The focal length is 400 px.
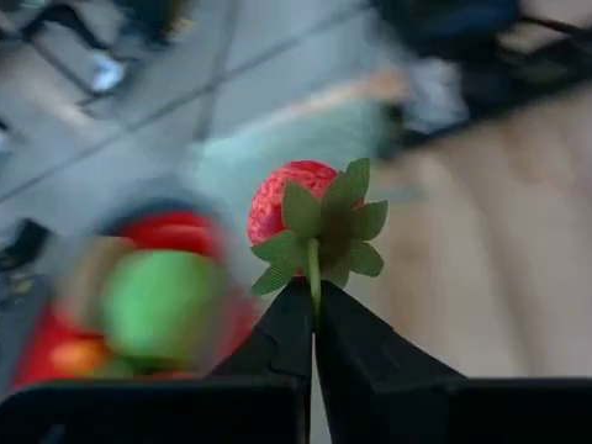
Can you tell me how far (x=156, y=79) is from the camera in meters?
3.400

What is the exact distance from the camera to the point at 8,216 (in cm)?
335.7

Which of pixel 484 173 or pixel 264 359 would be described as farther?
pixel 484 173

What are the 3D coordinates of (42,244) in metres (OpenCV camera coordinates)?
(-1.796, 0.162, 2.714)

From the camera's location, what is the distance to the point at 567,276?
1.047 feet

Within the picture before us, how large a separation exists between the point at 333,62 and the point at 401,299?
2072mm

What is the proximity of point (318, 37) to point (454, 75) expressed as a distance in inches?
87.58

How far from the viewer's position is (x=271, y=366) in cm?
6.1

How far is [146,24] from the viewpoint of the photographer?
3.466 meters

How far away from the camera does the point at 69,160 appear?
3.363 metres

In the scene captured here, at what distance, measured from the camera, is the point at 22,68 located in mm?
4031

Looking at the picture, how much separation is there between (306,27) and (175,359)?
2702 millimetres

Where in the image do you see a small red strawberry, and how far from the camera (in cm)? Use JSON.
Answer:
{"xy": [301, 211], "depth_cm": 11.1}

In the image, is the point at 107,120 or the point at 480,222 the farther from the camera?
the point at 107,120

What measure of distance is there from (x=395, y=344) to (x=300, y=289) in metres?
0.033

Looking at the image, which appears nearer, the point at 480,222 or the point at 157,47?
the point at 480,222

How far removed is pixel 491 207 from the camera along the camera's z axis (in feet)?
1.253

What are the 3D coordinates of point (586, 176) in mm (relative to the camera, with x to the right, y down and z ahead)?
(250, -39, 355)
